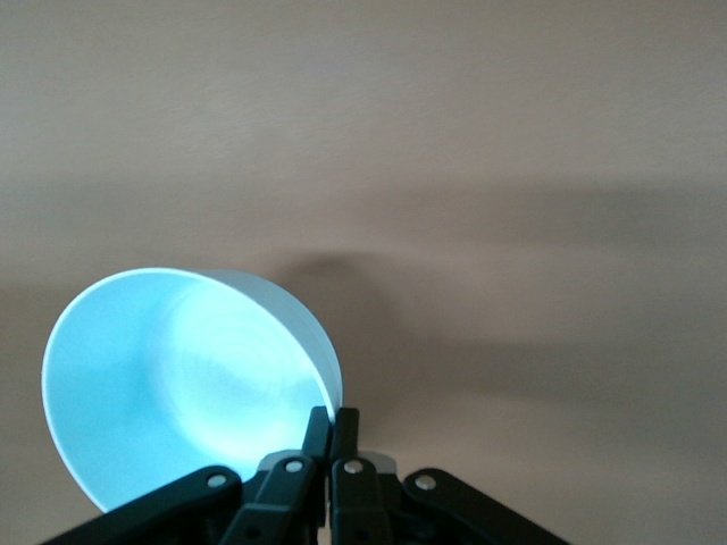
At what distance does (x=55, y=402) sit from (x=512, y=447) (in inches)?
8.71

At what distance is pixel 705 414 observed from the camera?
8.98 inches

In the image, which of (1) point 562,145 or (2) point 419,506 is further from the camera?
(1) point 562,145

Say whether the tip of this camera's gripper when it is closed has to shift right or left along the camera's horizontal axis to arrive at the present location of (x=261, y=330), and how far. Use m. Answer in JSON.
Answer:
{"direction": "left", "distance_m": 0.033}

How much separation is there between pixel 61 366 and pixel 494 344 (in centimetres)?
19.3

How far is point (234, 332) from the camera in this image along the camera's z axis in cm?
18.6

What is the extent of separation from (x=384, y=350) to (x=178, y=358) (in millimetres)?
106

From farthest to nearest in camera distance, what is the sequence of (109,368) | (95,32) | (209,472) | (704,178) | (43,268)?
(43,268)
(95,32)
(704,178)
(109,368)
(209,472)

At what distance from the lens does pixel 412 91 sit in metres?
0.210

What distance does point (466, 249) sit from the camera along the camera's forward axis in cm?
22.3

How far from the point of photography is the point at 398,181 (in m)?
0.221

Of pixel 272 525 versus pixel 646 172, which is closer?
pixel 272 525

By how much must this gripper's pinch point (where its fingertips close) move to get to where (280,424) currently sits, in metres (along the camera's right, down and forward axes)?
(-0.027, 0.006, 0.027)

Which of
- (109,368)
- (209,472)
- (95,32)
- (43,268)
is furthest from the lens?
(43,268)

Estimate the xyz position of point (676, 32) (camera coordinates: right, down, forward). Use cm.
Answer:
(13.4, -10.4, 18.8)

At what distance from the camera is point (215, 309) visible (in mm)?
184

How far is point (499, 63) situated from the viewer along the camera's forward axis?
0.660 feet

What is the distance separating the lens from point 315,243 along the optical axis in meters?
0.235

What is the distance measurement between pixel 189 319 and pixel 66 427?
57mm

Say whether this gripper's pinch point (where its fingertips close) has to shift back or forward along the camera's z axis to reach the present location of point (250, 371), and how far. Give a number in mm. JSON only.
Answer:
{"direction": "forward", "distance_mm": 25}

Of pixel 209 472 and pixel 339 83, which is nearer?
pixel 209 472

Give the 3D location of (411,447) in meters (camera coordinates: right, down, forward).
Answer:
(0.026, 0.101, 0.256)

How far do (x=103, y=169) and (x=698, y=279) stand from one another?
316mm

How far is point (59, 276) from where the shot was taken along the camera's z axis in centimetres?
26.6

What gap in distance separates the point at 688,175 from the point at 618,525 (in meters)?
0.198

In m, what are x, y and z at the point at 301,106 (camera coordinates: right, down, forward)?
(-0.032, -0.084, 0.219)

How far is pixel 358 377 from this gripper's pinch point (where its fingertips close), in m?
0.086
